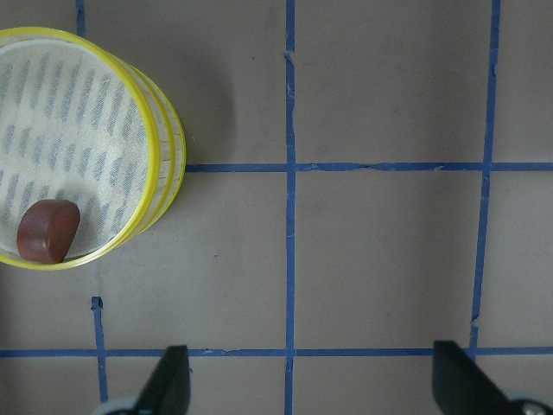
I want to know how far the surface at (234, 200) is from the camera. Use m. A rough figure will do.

0.49 m

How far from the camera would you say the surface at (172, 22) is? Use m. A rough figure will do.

0.46 m

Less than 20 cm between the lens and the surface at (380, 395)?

Nope

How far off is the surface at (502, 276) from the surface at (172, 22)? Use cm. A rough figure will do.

51 cm

